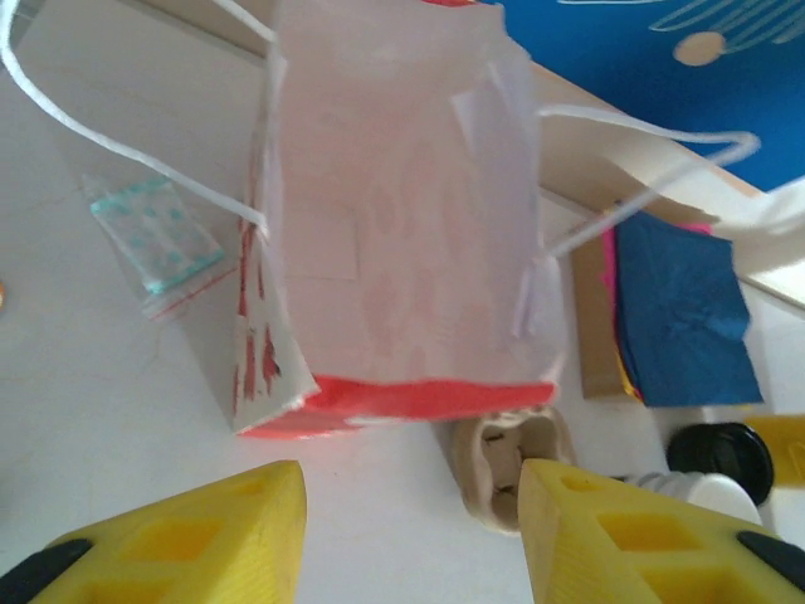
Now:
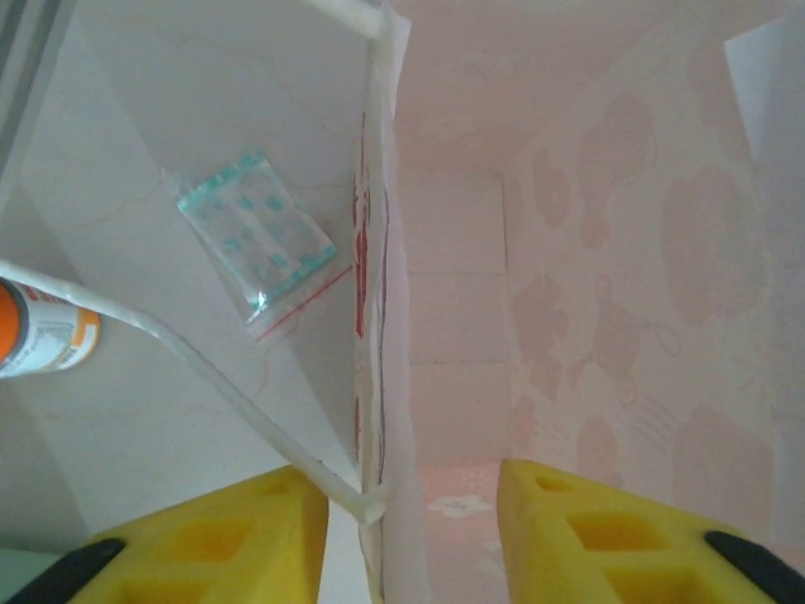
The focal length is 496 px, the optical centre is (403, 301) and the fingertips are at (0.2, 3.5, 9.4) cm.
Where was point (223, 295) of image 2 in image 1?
[123, 282]
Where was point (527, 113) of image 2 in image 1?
[367, 154]
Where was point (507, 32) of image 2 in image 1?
[347, 90]
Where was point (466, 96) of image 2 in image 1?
[324, 136]
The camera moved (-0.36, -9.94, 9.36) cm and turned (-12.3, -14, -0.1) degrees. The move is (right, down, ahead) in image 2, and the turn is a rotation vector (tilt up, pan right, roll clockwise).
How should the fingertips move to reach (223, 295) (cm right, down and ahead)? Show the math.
Same point in image 1: (123, 282)
Lens distortion: small
Corrected for the turn = (123, 282) rotated by (12.3, 14, 0.1) degrees = (261, 179)
Shift in y = 179 - 295 = -116 px
Pixels from centre = 179 - 301 = -122 px
Depth = (focal length * move down - pixels from centre * move ahead) / shift = (496 * (-9.94) - (-122) * 9.36) / (-116) = (-4930.24 - (-1141.92)) / (-116) = -3788.32 / (-116) = 32.7 cm
Right of the camera = (x - centre x) * depth / focal length = (223 - 403) * 32.7 / 496 = -11.9 cm
Down from the camera = (y - centre y) * depth / focal length = (295 - 301) * 32.7 / 496 = -0.4 cm
Offset = (right, down, depth) - fingertips = (-11.9, -0.4, 32.7) - (0.2, 3.5, 9.4) = (-12.1, -3.9, 23.3) cm
Between the fingers? no
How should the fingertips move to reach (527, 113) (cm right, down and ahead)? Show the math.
Same point in image 1: (367, 154)
Lens distortion: small
Corrected for the turn = (367, 154) rotated by (12.3, 14, 0.1) degrees = (492, 25)
Shift in y = 25 - 113 = -88 px
Pixels from centre = 25 - 301 = -276 px
Depth = (focal length * move down - pixels from centre * move ahead) / shift = (496 * (-9.94) - (-276) * 9.36) / (-88) = (-4930.24 - (-2583.36)) / (-88) = -2346.88 / (-88) = 26.7 cm
Right of the camera = (x - centre x) * depth / focal length = (527 - 403) * 26.7 / 496 = 6.7 cm
Down from the camera = (y - centre y) * depth / focal length = (113 - 301) * 26.7 / 496 = -10.1 cm
Offset = (right, down, depth) - fingertips = (6.7, -10.1, 26.7) - (0.2, 3.5, 9.4) = (6.5, -13.6, 17.3) cm
Between the fingers? no
